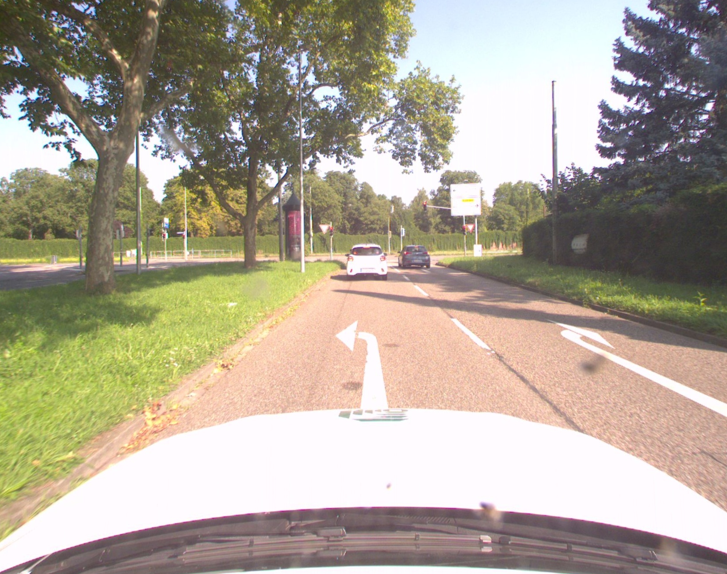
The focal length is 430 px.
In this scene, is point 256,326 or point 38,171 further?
point 38,171

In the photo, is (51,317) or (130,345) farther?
(51,317)

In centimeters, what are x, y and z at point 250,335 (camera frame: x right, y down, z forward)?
(-180, 74, 692)

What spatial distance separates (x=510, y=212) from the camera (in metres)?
74.6

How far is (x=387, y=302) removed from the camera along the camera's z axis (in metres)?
10.9

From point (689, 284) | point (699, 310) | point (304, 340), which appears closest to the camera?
point (304, 340)

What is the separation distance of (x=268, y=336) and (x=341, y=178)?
71.4 meters

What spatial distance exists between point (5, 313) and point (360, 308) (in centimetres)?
699

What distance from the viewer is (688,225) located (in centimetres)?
1159

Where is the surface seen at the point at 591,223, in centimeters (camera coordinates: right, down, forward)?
(959, -267, 1762)

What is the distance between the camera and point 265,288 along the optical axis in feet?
39.4

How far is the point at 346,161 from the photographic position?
26027mm

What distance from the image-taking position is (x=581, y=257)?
62.3ft

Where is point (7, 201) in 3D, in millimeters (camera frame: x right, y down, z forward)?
(-57818, -13835, 68882)

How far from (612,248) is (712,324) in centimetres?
1054

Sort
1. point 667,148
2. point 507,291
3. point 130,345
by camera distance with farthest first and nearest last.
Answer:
point 667,148
point 507,291
point 130,345

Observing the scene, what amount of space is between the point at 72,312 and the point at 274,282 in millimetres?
6173

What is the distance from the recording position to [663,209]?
12.8m

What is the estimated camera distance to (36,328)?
6.57 m

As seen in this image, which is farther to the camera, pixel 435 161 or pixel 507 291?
pixel 435 161

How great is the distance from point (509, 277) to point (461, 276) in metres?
3.89

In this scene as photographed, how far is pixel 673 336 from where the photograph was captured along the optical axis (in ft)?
22.3

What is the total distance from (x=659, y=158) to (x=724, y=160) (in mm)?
2993
